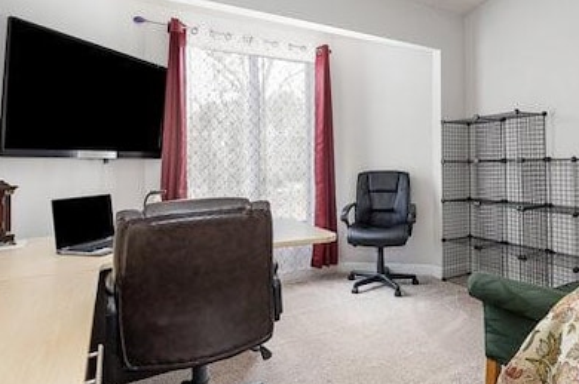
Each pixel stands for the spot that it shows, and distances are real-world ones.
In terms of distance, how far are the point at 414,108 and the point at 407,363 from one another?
2486 mm

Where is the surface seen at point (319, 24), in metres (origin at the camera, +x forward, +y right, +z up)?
(3.12, 0.24, 1.28)

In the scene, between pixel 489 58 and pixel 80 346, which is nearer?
pixel 80 346

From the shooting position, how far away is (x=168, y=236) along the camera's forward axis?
59.6 inches

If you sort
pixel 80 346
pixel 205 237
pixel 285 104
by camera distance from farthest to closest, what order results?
pixel 285 104, pixel 205 237, pixel 80 346

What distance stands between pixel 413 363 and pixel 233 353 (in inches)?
48.5

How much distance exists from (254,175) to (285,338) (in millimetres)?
1573

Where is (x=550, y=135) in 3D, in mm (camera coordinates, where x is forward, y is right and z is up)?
(3214, 2161, 464)

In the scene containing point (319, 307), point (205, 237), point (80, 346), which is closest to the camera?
point (80, 346)

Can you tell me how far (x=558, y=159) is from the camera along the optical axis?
313 centimetres

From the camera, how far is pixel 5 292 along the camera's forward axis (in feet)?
4.87

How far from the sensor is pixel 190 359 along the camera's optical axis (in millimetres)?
1617

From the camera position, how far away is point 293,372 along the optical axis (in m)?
2.42

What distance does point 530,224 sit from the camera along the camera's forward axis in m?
3.42

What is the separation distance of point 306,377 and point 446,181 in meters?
2.34

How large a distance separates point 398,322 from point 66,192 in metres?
2.43

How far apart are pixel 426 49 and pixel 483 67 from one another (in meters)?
0.57

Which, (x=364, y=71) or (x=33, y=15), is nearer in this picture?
(x=33, y=15)

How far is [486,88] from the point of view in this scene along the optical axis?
12.2 ft

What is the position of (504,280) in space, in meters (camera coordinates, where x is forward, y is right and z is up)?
(1.72, 0.92, -0.38)

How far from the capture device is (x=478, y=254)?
3.94 metres

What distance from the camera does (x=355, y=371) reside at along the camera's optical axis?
93.6 inches
